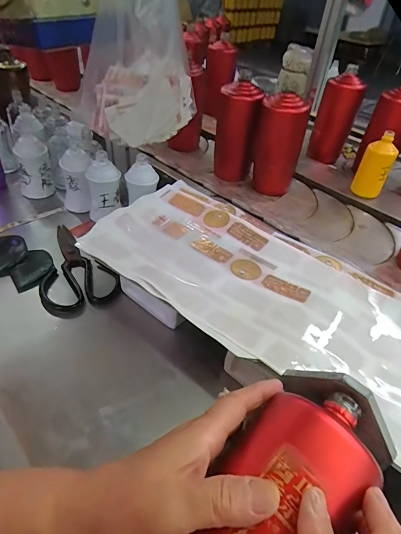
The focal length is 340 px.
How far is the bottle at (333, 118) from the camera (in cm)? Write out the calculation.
Edges: (351, 73), (318, 161)
Physical size across the view ≈ 21.7 cm
Size in the image = √((351 - 318)² + (161 - 73)²) = 94 px
Distance from the camera = focal length × physical size / size in the image = 340 × 21.7 / 94 = 78.5 cm
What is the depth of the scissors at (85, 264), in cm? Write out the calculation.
Edges: (57, 232), (121, 292)
Physical size across the view ≈ 13.1 cm
Size in the image = √((121 - 57)² + (292 - 232)²) = 88 px
Distance from the camera = focal length × physical size / size in the image = 340 × 13.1 / 88 = 50.6 cm
